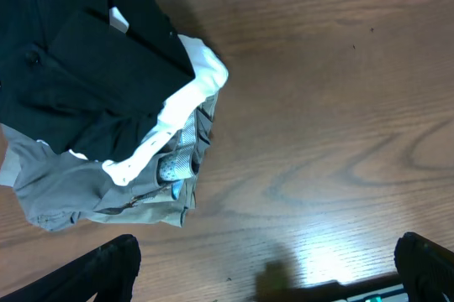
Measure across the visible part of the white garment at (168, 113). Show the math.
Real size ≈ 20.7 cm
Opposite edges: (127, 184), (208, 47)
Size in pixels = √((208 - 127)² + (184 - 47)²) = 159 px
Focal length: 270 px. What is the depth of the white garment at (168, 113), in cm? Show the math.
Distance = focal length × real size / size in pixels = 270 × 20.7 / 159 = 35.2 cm
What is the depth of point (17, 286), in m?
0.425
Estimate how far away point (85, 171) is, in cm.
35.0
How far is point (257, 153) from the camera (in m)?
0.416
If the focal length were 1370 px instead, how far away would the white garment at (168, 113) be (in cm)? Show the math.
Distance = focal length × real size / size in pixels = 1370 × 20.7 / 159 = 178.4 cm
